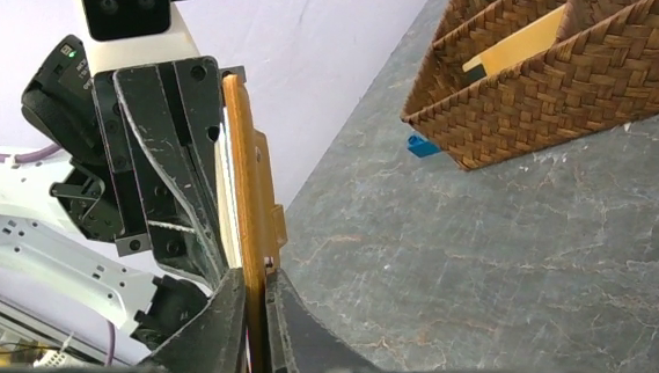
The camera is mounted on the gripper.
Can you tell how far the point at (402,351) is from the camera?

about 39.4 cm

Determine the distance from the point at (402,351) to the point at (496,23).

about 27.6 cm

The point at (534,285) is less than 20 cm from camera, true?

no

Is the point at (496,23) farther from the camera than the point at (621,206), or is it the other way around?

the point at (496,23)

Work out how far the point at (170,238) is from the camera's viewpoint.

about 24.7 cm

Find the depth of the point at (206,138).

about 23.3 cm

